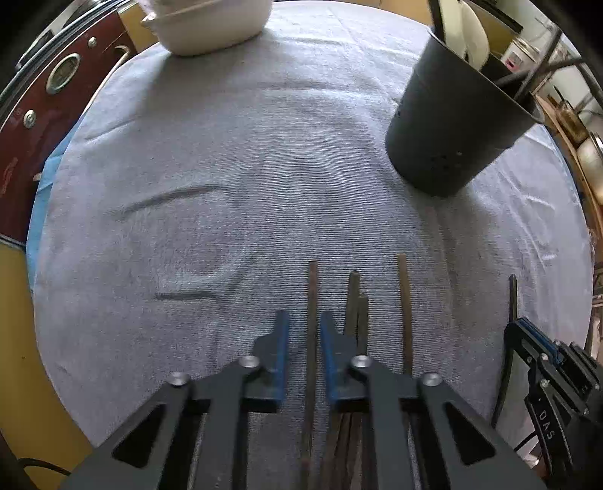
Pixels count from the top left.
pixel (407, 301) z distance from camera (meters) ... 0.13
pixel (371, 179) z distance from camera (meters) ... 0.14
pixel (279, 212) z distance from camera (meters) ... 0.13
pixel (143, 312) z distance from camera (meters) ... 0.12
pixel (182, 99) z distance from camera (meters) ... 0.16
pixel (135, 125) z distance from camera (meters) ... 0.15
